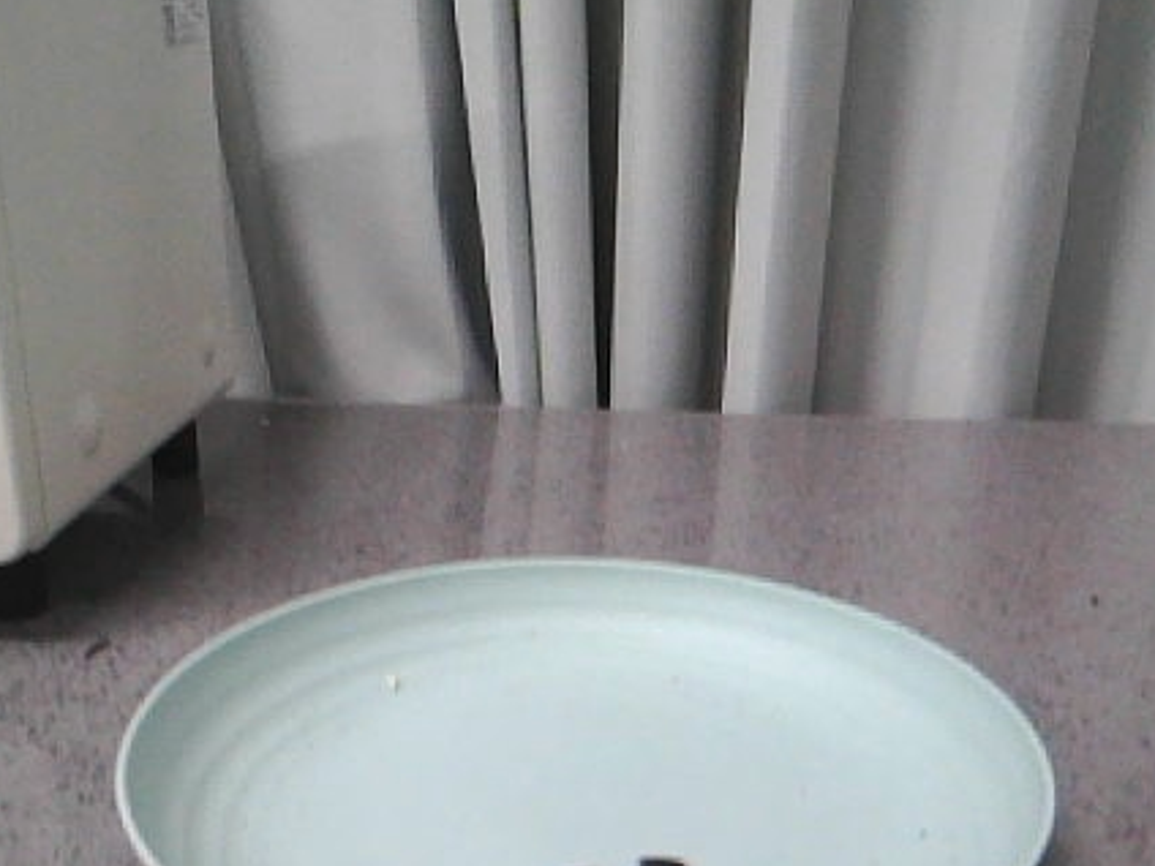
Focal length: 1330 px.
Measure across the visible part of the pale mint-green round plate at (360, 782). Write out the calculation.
Real size: about 19.2 cm
Opposite edges: (127, 822), (1049, 776)
Apparent size = sqrt((1049 - 127)^2 + (822 - 776)^2) = 923 px
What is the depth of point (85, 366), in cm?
40.0
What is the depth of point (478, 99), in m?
0.63
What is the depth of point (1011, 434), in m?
0.66
